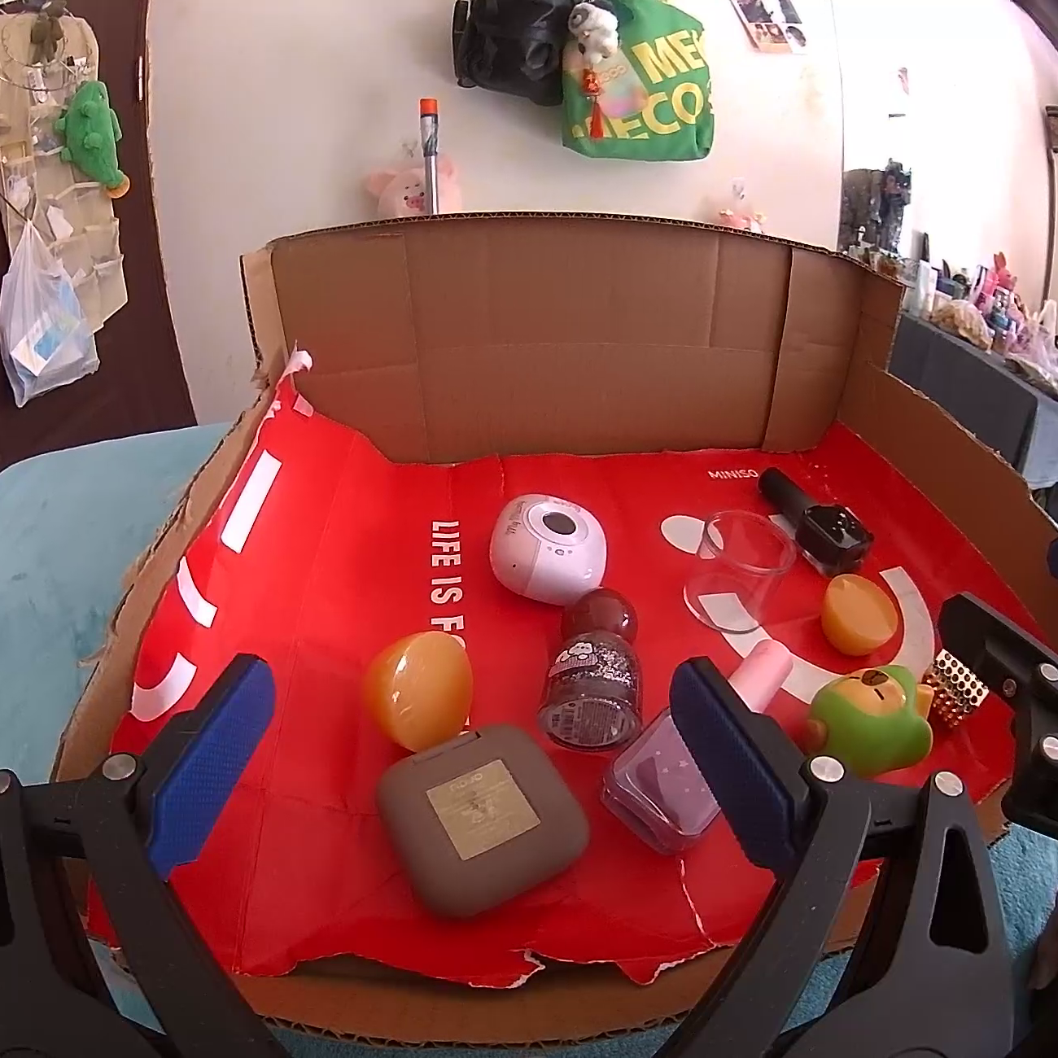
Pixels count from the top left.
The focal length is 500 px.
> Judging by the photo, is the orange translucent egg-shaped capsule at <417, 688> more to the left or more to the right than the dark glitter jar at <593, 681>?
left
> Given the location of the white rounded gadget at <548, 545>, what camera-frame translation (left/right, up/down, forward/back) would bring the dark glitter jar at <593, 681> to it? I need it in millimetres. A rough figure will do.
6 to the left, 36 up, 50 forward
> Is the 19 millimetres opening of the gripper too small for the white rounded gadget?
yes
